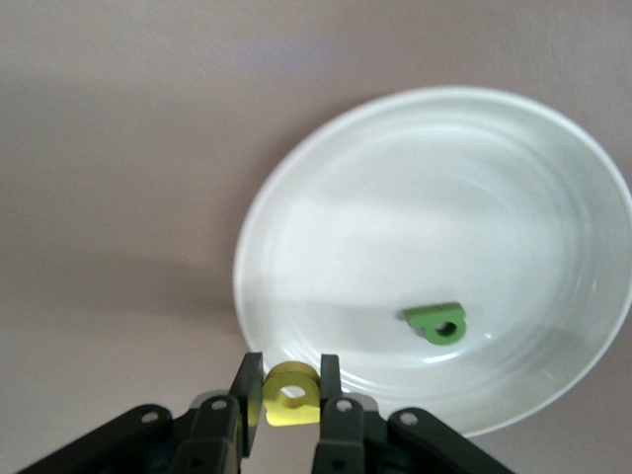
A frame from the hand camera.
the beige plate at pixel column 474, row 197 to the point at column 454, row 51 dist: 7.0 centimeters.
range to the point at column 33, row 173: 20.0 centimeters.
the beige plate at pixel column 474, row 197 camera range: 19.3 centimeters.
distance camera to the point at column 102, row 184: 20.1 centimeters.
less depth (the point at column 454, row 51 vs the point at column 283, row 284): The point at column 454, row 51.
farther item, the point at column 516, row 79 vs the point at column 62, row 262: The point at column 62, row 262.
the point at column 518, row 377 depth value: 22.1 centimeters.
